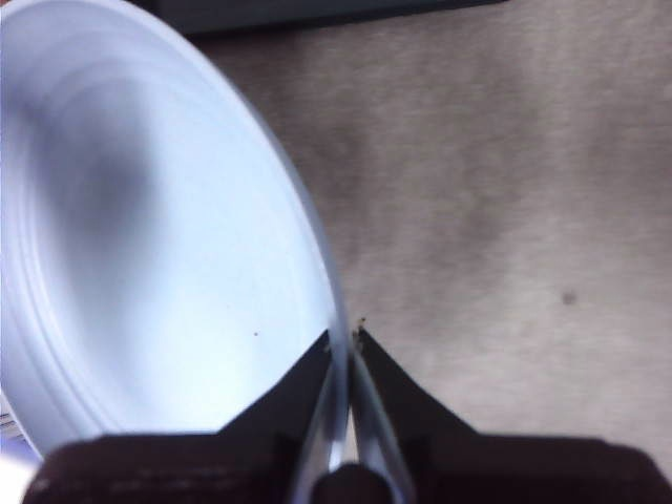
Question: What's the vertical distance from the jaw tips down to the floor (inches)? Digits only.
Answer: 4.2

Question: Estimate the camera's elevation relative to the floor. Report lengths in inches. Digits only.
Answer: 8.6

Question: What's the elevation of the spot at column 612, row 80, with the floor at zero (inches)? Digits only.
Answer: 0.0

